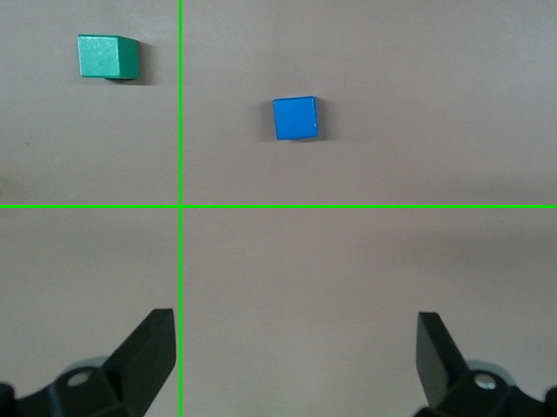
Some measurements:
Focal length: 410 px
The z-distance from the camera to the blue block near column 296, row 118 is 19.8 inches.
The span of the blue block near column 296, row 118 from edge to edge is 2.1 inches.
